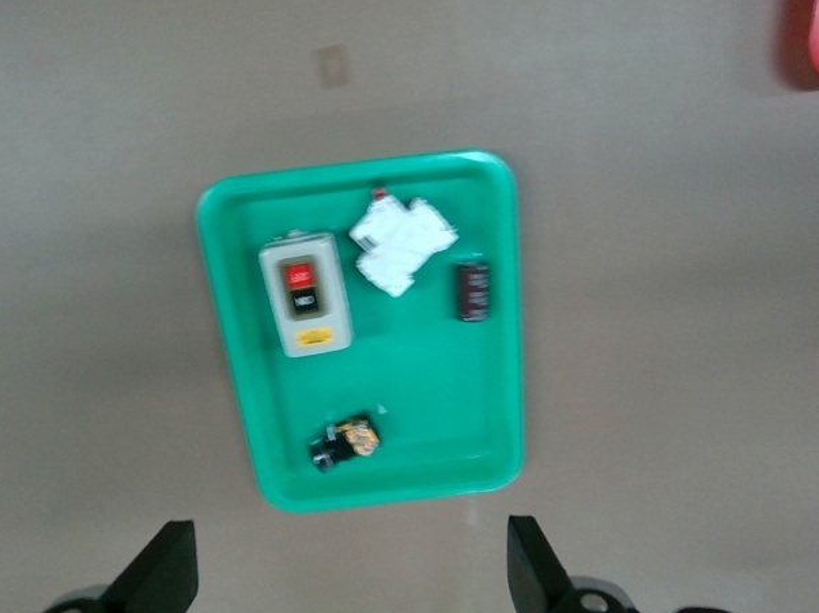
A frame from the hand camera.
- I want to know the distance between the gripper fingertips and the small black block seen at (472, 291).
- About 0.327 metres from the small black block seen at (472, 291).
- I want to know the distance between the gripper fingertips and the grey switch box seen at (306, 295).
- About 0.291 metres from the grey switch box seen at (306, 295).
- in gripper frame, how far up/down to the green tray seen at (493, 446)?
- The up/down offset of the green tray seen at (493, 446) from the tool axis, in gripper coordinates, is 0.092 metres down.
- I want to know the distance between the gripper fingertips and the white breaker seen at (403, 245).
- About 0.308 metres from the white breaker seen at (403, 245).
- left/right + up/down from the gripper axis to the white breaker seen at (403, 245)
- The alignment correction needed for the white breaker seen at (403, 245) in the end effector's frame is 0.023 metres to the right and 0.108 metres up.
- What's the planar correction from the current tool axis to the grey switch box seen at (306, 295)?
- The alignment correction needed for the grey switch box seen at (306, 295) in the gripper's frame is 0.057 metres to the left and 0.066 metres up.
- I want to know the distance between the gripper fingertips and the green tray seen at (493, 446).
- About 0.403 metres from the green tray seen at (493, 446).
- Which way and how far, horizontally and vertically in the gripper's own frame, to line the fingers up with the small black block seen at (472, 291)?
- In the gripper's own frame, pointing the fingers straight at the small black block seen at (472, 291) calls for a shift of 0.084 metres to the right and 0.069 metres up.
